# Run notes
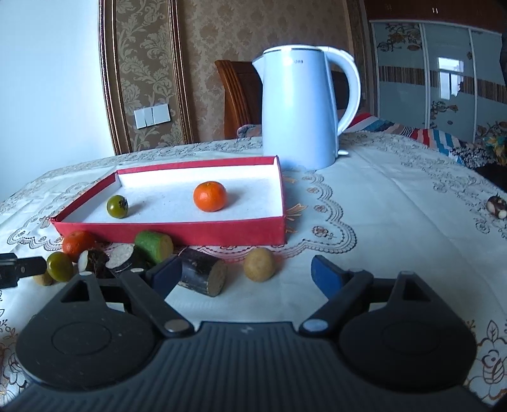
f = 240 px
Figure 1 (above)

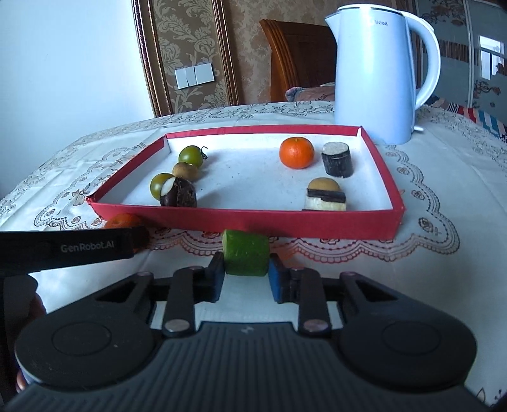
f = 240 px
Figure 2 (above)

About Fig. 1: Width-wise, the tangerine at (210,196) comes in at 4.5 centimetres.
